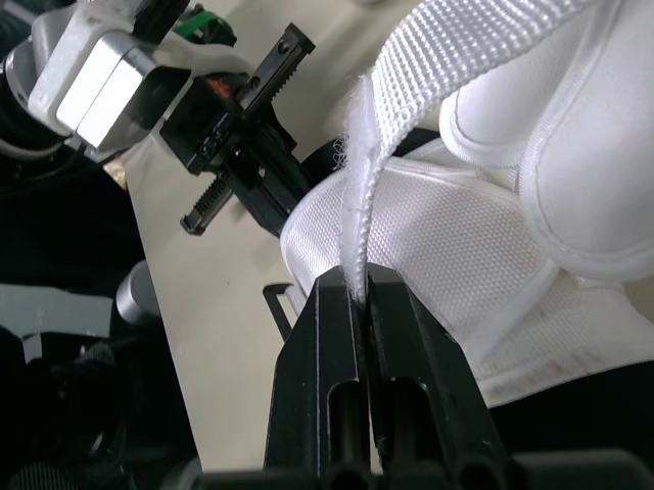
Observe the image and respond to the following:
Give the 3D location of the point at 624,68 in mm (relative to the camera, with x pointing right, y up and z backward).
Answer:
(76, 46, -101)

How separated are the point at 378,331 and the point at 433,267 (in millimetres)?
61

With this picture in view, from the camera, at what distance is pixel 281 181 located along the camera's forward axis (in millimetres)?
187

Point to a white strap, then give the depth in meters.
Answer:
(428, 72), 0.075 meters

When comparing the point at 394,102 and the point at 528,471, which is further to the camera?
the point at 394,102

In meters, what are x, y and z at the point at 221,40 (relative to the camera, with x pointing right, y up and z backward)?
(-0.070, 0.133, -0.253)

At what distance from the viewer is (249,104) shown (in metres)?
0.179

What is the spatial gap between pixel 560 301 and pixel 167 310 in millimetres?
243

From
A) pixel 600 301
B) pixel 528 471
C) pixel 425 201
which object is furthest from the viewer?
pixel 425 201

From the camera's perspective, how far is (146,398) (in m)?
0.377

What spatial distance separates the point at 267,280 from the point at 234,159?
0.073 m

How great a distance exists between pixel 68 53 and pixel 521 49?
0.475 ft

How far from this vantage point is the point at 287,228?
0.504 feet

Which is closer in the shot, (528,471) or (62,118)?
(528,471)

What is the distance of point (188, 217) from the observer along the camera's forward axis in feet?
0.742

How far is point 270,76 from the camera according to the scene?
17.5 centimetres

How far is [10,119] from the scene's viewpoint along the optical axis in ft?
0.813

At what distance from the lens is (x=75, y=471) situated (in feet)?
1.083
